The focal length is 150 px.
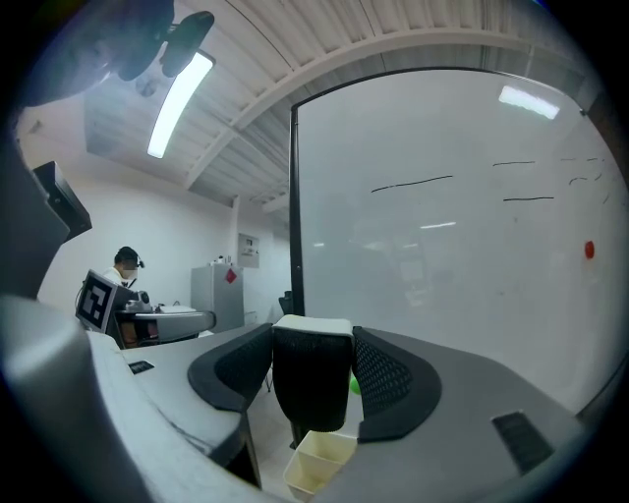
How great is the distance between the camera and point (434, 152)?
0.178 meters

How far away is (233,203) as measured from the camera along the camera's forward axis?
114.72 inches

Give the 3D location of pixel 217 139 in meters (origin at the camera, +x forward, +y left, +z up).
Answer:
(1.403, 1.194, 1.372)

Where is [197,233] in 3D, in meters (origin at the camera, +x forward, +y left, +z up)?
(2.194, 2.031, 0.296)

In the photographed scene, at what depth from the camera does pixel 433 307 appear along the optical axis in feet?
0.504

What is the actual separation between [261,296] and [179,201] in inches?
92.81

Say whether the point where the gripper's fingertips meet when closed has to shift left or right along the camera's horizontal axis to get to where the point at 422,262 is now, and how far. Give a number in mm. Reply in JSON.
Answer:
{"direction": "right", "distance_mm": 149}

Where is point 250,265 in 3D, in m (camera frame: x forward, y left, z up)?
(2.835, 1.276, -0.309)

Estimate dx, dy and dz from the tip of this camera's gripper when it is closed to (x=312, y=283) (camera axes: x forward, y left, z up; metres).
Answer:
(0.128, -0.004, 0.000)

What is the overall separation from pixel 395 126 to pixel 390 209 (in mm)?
183

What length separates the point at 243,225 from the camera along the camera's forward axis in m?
2.861

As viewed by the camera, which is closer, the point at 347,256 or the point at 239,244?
the point at 347,256

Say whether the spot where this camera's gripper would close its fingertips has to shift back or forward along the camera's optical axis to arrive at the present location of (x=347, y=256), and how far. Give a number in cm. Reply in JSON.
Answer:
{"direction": "forward", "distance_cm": 11.1}

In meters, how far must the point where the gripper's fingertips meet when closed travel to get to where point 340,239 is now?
0.147

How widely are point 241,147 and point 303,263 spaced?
2.399 m

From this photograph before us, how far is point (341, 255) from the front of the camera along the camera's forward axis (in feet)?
0.727

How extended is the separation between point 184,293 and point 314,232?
2668 mm

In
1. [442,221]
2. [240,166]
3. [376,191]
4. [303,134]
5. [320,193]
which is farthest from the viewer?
[240,166]

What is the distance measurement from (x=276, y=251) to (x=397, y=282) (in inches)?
138.18

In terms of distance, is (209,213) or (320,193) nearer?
(320,193)

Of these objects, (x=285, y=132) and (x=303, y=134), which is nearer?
(x=303, y=134)

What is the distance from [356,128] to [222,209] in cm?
317.2

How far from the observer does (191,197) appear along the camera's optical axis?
214.8 cm

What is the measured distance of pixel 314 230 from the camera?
0.819ft

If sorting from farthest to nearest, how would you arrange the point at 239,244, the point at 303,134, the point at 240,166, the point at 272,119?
the point at 239,244 → the point at 240,166 → the point at 272,119 → the point at 303,134

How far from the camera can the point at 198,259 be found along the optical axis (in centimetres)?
214.6

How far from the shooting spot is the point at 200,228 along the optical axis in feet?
7.388
